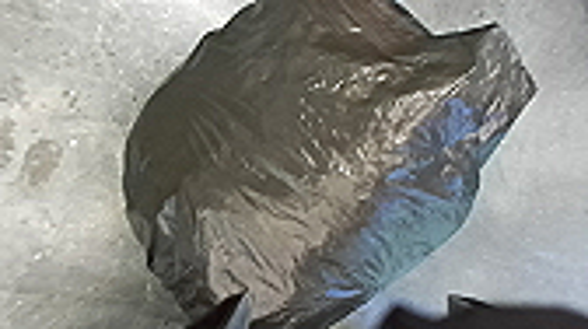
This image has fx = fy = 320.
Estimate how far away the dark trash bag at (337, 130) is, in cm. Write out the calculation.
Physical size ≈ 26.4 cm
Edge pixels: (153, 264), (479, 29)
Size in pixels = √((479 − 153)² + (264 − 29)²) = 402 px
Distance from the camera = focal length × physical size / size in pixels = 320 × 26.4 / 402 = 21.0 cm
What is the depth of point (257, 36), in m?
0.22
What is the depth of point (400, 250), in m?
0.24
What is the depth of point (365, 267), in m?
0.23
